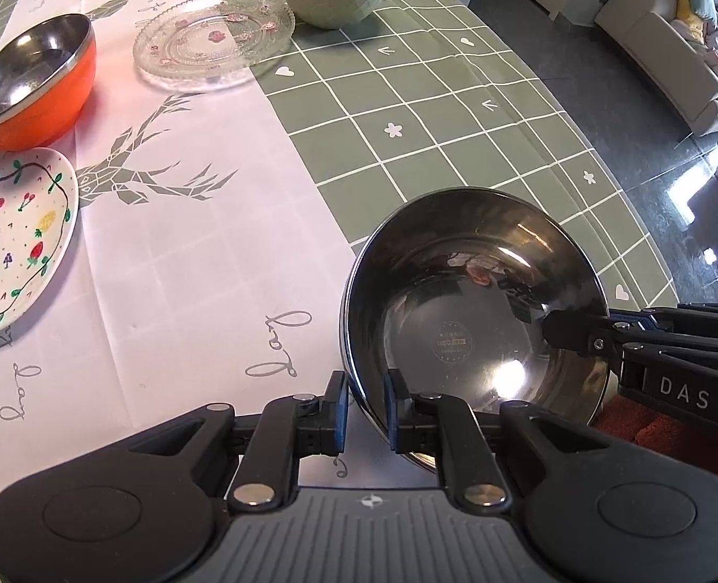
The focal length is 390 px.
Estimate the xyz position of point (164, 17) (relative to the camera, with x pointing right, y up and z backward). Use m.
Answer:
(-0.202, 0.280, -0.294)

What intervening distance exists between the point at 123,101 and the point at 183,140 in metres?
0.084

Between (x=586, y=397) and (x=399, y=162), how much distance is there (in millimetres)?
195

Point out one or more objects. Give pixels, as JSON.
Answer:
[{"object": "orange bowl", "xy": [32, 82]}]

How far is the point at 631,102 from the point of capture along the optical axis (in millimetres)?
1646

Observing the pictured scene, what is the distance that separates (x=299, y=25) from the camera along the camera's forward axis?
1.032 feet

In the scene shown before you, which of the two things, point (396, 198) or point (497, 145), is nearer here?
point (396, 198)

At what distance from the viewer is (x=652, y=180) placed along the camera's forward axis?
144.0 cm

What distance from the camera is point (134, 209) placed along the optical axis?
225 mm

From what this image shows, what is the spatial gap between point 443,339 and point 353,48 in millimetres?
278

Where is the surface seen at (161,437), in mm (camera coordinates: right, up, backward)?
(-45, -33, -77)

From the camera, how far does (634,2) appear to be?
1.412 meters

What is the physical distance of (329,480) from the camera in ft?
0.622

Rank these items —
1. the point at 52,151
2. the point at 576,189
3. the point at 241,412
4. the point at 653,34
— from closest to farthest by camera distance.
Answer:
the point at 241,412
the point at 52,151
the point at 576,189
the point at 653,34

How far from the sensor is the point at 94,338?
194 mm

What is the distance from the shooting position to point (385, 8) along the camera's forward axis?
1.122ft

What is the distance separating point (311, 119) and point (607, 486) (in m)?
0.282

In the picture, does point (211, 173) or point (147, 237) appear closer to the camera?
point (147, 237)
